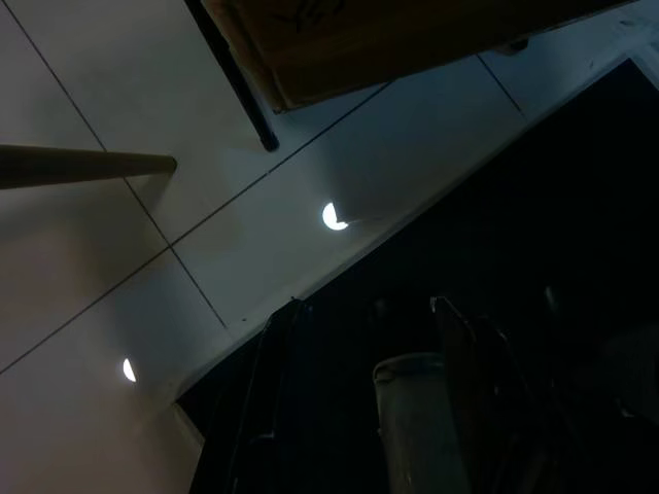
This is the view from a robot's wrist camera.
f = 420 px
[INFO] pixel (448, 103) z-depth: 679 millimeters.
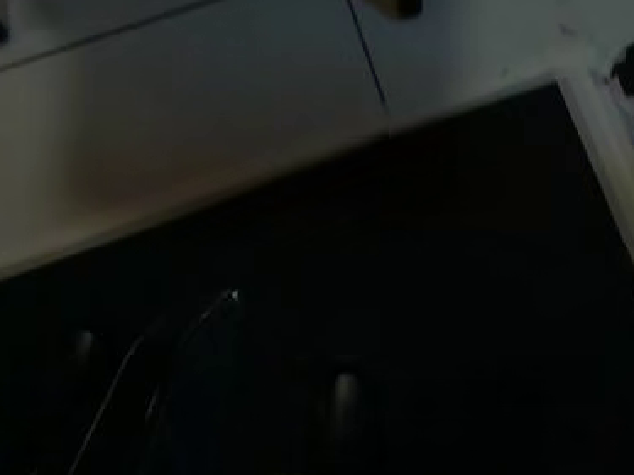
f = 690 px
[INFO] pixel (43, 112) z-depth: 733 millimeters.
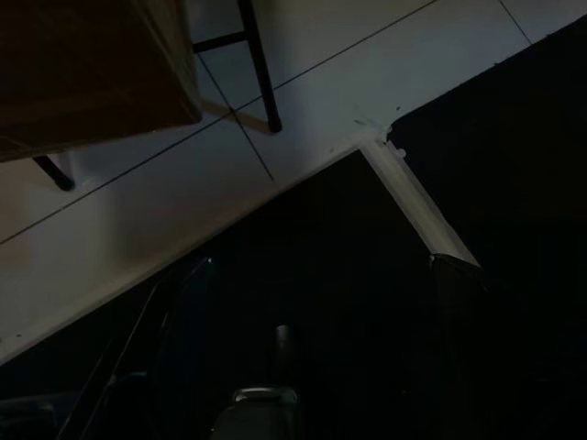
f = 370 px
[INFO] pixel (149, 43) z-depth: 188 millimeters.
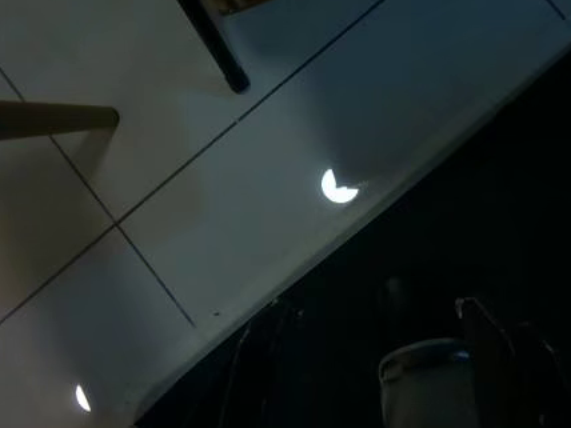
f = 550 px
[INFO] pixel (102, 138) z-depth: 740 millimeters.
